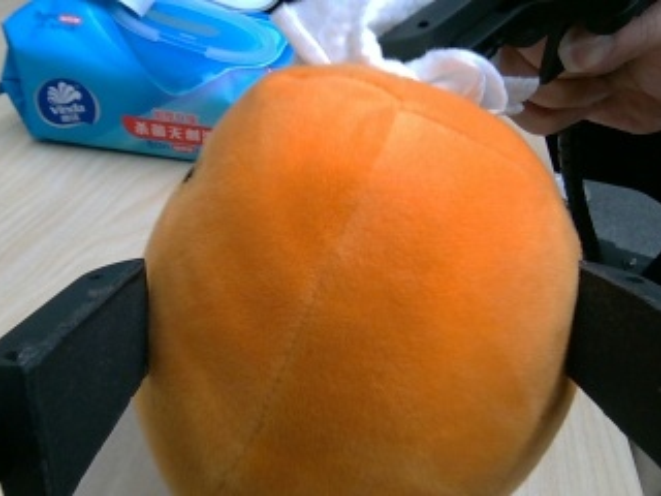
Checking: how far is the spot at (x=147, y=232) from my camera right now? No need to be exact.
9 inches.
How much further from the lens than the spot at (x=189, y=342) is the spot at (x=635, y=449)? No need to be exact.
4 inches.
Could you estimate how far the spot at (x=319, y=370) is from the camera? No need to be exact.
3 inches.
